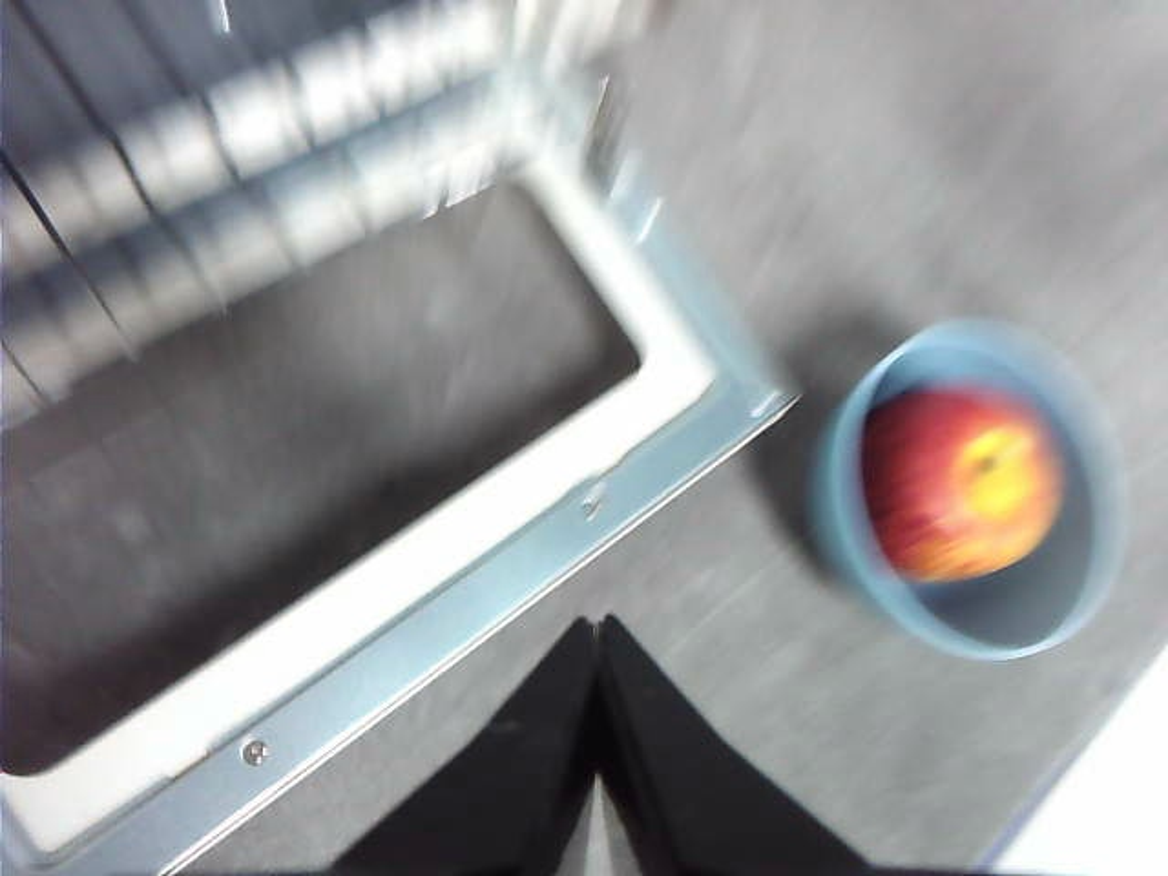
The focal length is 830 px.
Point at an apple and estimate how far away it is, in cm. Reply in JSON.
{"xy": [962, 466], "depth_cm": 30.1}
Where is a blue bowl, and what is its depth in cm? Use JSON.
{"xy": [1011, 612], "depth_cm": 32.1}
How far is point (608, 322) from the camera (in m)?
0.343
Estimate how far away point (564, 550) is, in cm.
27.0
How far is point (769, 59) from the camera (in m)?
0.398
